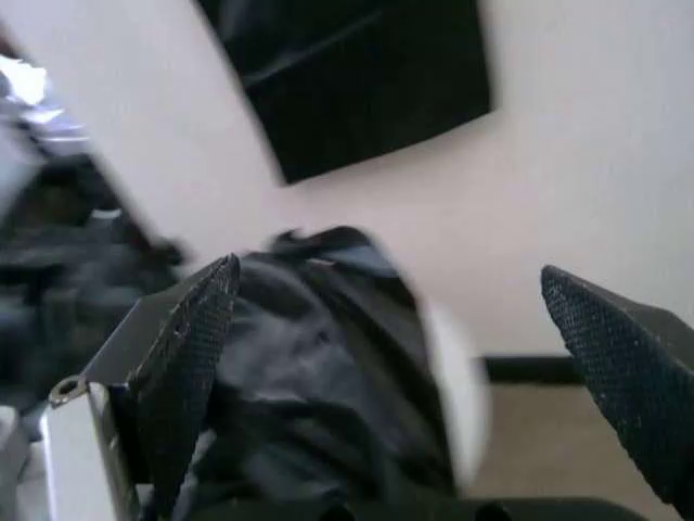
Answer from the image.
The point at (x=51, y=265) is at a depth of 65.4 cm.
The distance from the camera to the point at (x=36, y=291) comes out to 62.2 cm.
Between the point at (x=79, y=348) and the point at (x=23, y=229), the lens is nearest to the point at (x=79, y=348).
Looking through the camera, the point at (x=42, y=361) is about 57.7 cm away.
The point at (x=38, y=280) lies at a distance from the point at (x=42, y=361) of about 12.5 cm.
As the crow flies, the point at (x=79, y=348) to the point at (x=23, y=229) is 28.1 cm.
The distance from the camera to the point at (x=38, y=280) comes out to 63.2 cm.
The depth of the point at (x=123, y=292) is 68.6 cm.
